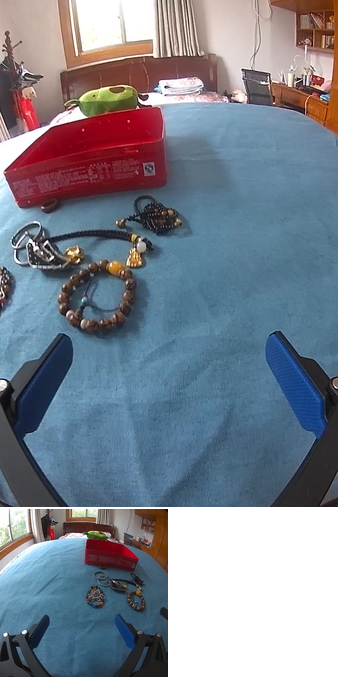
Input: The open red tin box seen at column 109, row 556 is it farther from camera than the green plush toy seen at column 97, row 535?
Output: no
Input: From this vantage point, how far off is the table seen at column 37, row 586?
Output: 23.5 cm
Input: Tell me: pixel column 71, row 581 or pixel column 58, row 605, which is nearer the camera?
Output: pixel column 58, row 605
